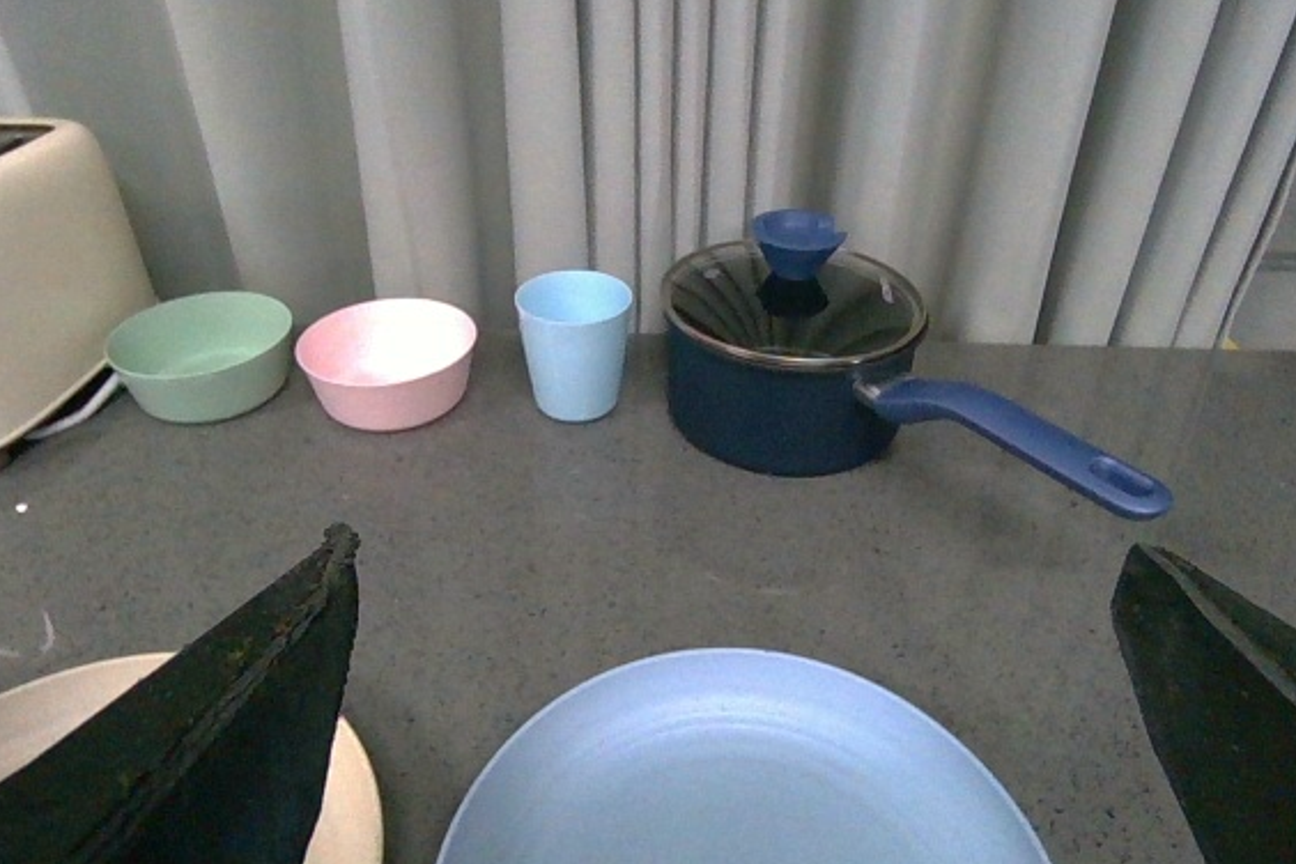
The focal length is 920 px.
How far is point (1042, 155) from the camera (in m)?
0.631
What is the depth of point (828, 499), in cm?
54.3
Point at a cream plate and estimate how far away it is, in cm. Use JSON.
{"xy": [10, 734], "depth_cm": 36.8}
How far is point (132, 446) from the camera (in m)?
0.571
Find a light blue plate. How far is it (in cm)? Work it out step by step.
Location: (745, 789)
Edges: (479, 776), (996, 776)
Apparent size = 996 - 479 = 517 px
True size ~ 19.8 cm
Depth = focal length * true size / apparent size = 920 * 19.8 / 517 = 35.2 cm
